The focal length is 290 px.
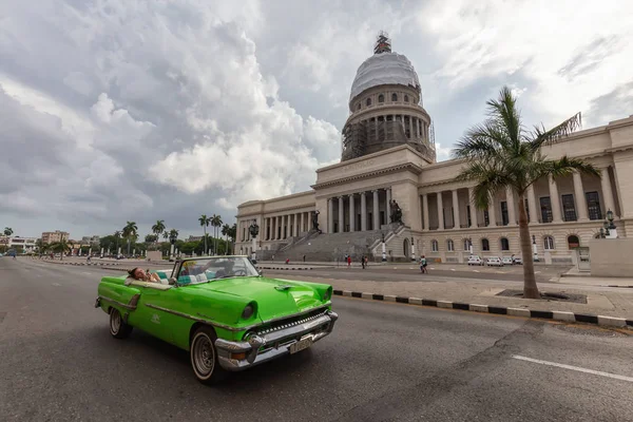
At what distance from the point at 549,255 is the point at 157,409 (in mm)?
37377

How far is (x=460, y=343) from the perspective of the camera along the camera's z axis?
4.71m

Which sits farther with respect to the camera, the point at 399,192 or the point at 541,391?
the point at 399,192

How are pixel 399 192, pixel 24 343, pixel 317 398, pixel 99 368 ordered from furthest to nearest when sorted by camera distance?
pixel 399 192
pixel 24 343
pixel 99 368
pixel 317 398

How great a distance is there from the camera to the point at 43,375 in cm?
360

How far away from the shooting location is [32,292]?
37.5 feet

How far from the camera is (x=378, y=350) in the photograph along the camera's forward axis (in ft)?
14.2

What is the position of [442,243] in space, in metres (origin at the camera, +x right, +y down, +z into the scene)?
(18.31, 4.67, 42.50)

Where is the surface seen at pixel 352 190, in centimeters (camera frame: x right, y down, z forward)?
(627, -354, 5041)

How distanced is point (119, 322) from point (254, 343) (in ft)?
11.7

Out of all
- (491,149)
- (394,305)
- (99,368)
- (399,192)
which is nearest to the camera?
(99,368)

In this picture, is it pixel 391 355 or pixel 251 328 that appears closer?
pixel 251 328

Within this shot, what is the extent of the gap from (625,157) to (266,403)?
45152 mm

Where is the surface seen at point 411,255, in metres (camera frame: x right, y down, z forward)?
(13.21, 6.21, 40.50)

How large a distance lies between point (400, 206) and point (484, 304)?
3751cm

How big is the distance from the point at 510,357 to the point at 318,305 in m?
2.81

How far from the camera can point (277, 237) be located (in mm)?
68812

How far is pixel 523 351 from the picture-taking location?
433 cm

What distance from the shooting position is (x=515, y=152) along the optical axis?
9633 millimetres

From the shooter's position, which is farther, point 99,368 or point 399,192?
point 399,192

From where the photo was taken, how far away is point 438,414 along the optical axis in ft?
8.57

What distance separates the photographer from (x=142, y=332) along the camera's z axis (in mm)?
5484

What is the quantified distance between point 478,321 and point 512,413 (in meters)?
4.07
